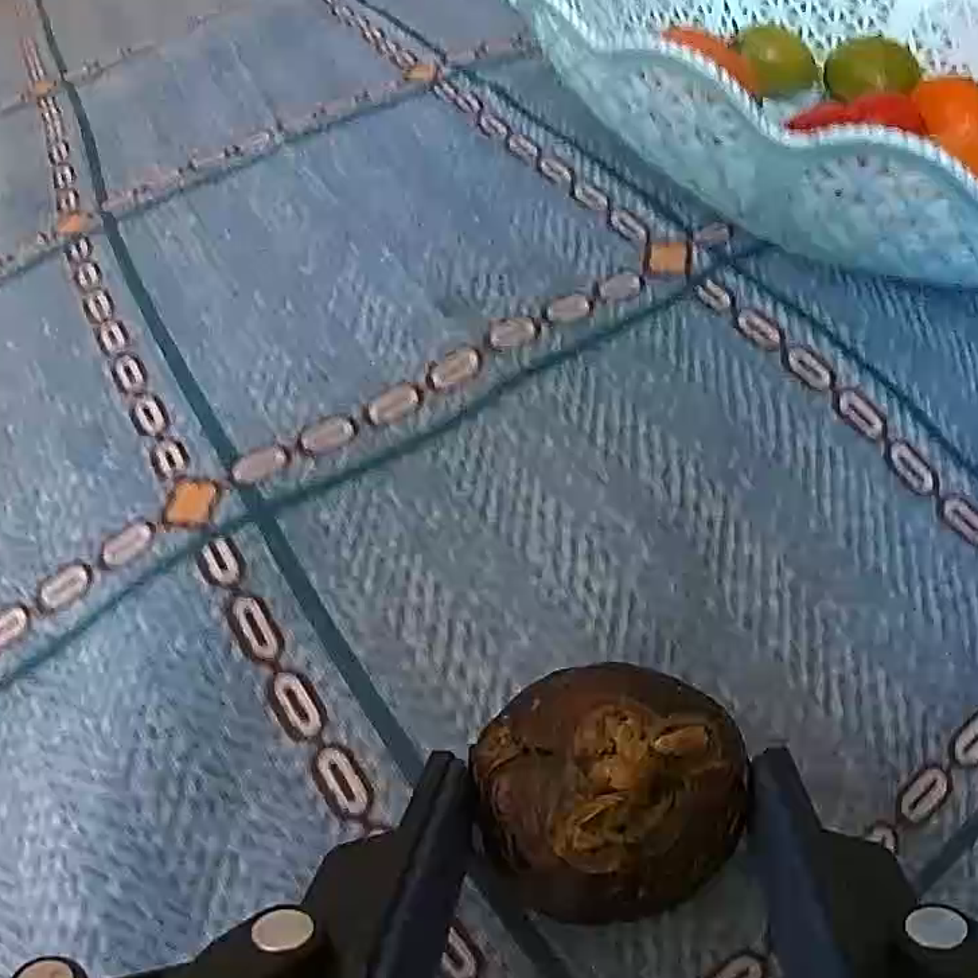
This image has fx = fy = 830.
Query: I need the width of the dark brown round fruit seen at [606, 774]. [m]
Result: It measures about 0.037 m.
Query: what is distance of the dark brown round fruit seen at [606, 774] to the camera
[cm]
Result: The camera is 10.3 cm from the dark brown round fruit seen at [606, 774].
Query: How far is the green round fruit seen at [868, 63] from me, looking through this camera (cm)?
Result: That's 23.2 cm.
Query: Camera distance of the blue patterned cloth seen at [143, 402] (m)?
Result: The blue patterned cloth seen at [143, 402] sits about 0.161 m away.
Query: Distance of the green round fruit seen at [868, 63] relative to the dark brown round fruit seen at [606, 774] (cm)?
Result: ~24.8 cm
